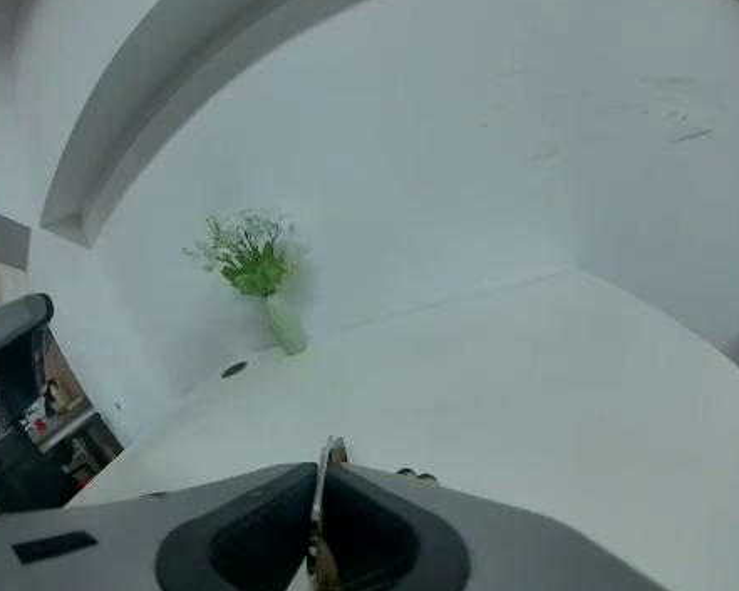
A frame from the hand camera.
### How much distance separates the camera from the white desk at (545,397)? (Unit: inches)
7.5 inches.

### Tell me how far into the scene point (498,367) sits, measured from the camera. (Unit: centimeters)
25.1 centimeters.

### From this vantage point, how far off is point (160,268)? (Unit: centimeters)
57.3 centimeters.

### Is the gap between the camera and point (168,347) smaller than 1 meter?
Yep.

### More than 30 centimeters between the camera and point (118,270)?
Yep.

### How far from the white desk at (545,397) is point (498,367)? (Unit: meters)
0.063 meters.

